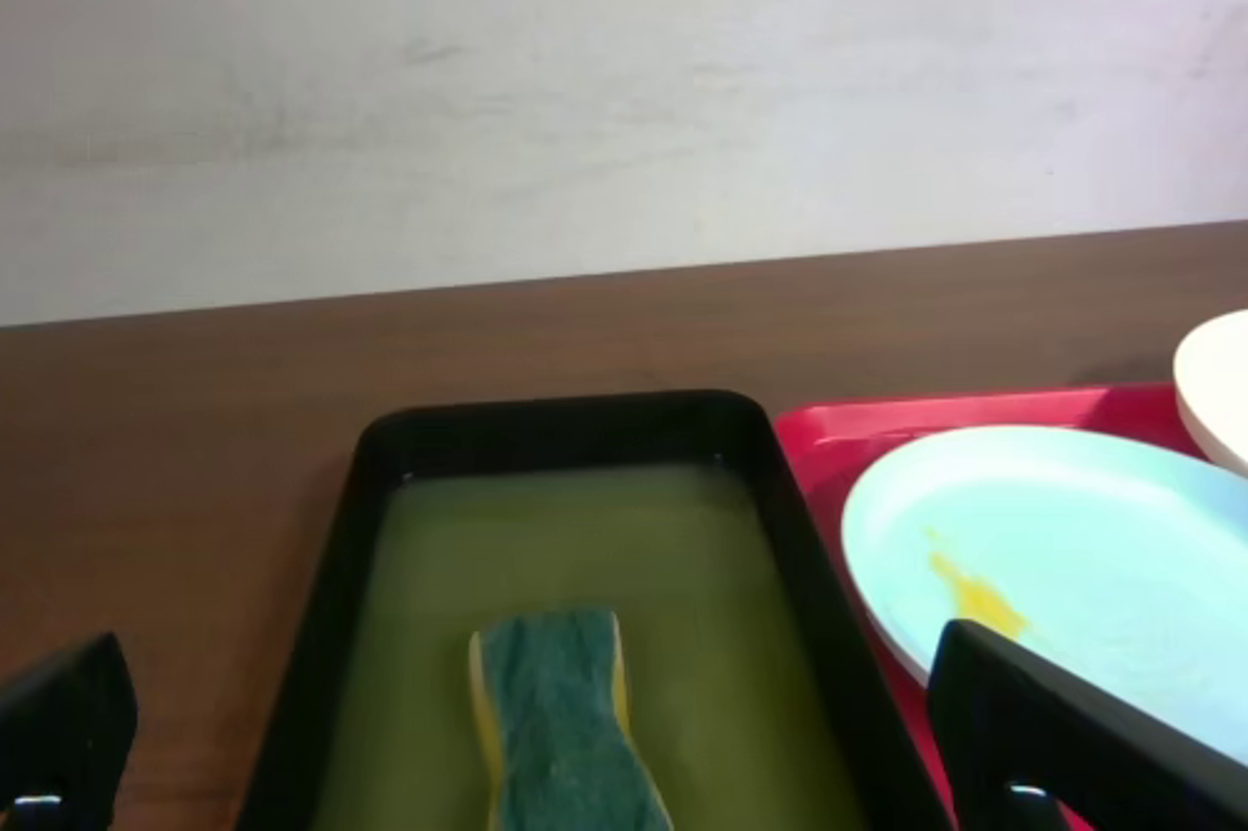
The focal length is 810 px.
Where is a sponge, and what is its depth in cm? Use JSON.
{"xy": [570, 779], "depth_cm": 23.3}
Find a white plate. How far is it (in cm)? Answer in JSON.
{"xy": [1151, 565], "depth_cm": 32.1}
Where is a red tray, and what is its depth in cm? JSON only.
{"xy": [837, 435], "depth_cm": 41.0}
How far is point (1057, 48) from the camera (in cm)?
56.4
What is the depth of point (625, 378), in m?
0.49
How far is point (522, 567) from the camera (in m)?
0.35
